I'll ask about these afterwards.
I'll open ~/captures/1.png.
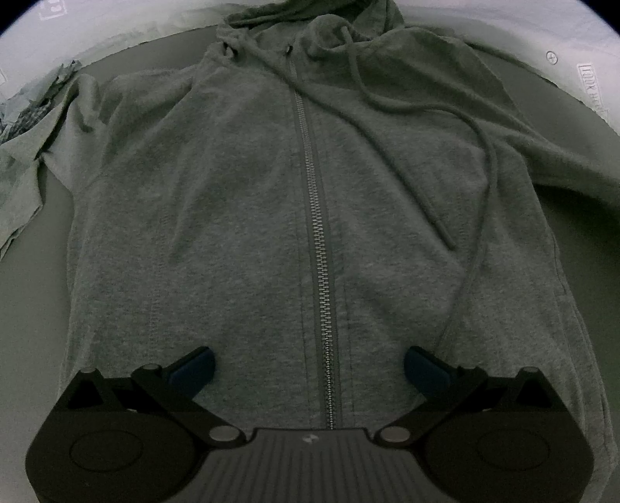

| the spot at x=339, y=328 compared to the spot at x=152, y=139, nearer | the spot at x=339, y=328 |
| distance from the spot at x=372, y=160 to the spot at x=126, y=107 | 28.0 cm |
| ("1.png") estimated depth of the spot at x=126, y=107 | 23.2 cm |
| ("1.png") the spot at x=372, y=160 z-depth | 19.6 cm |
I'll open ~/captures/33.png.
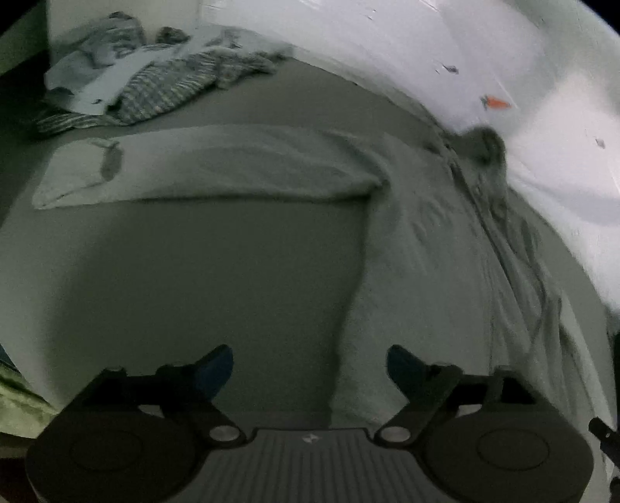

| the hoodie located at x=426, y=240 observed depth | 34.2 cm |
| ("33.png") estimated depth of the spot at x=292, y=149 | 34.8 cm |
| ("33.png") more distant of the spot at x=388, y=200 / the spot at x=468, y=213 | the spot at x=468, y=213 |
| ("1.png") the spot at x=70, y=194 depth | 19.6 cm |
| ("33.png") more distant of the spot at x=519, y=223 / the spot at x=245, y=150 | the spot at x=519, y=223 |
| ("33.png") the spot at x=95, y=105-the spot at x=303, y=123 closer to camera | the spot at x=95, y=105 |
